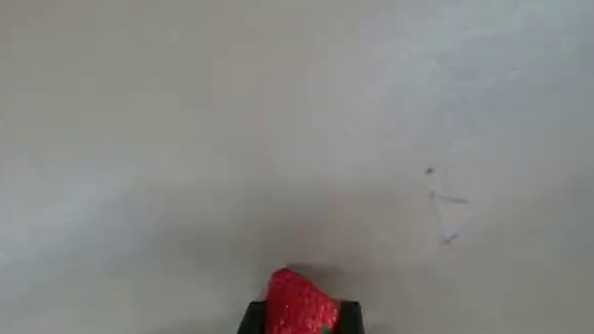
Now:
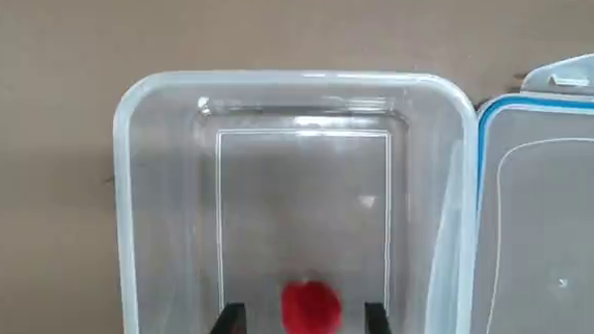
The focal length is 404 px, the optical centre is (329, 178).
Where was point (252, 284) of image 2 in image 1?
out of view
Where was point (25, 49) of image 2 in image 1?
[582, 41]
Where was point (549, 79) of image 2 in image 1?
out of view
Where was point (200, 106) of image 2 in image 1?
out of view
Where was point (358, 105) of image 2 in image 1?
out of view
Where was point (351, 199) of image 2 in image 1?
out of view
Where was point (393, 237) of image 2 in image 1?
out of view
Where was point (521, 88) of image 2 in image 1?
out of view
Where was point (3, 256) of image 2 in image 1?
out of view
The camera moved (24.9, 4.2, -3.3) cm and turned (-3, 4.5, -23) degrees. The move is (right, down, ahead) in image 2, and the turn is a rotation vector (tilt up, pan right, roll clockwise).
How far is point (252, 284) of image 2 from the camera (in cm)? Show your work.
In image 1: out of view, so can't triangulate
Depth ≈ 21.3 cm
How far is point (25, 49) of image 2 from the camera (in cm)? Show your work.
In image 1: (582, 41)
Lens distortion: small
Without the rotation = (582, 41) rotated by (3, -4.5, 23) degrees = (579, 125)
Disparity in x = 579 - 25 = 554 px
Pixels from centre = 579 - 329 = 250 px
Depth = (focal length * move right - pixels from centre * move ahead) / disparity = (404 * 24.9 - 250 * (-3.3)) / 554 = (10059.6 - (-825)) / 554 = 10884.6 / 554 = 19.6 cm
